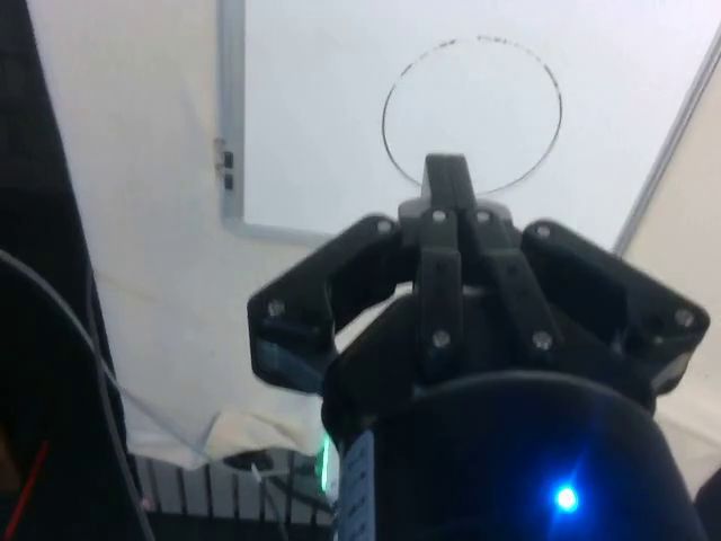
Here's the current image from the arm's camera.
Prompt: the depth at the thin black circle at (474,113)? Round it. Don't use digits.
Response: Fifty-eight centimetres

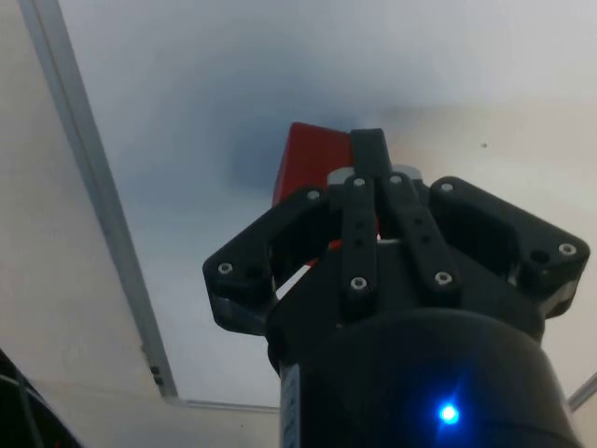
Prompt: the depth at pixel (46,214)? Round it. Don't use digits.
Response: Thirty-seven centimetres

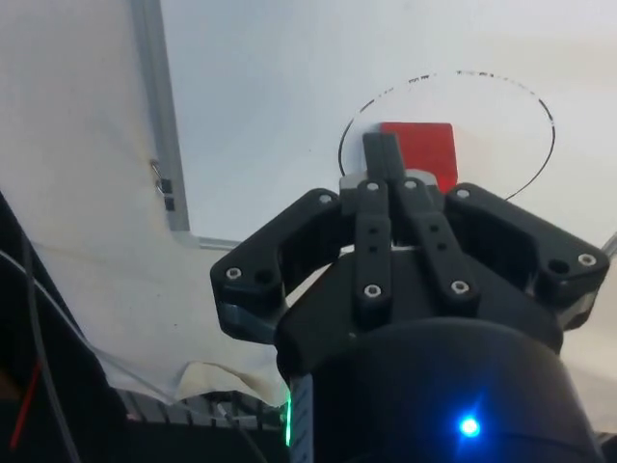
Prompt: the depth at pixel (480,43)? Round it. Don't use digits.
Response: Thirty-five centimetres

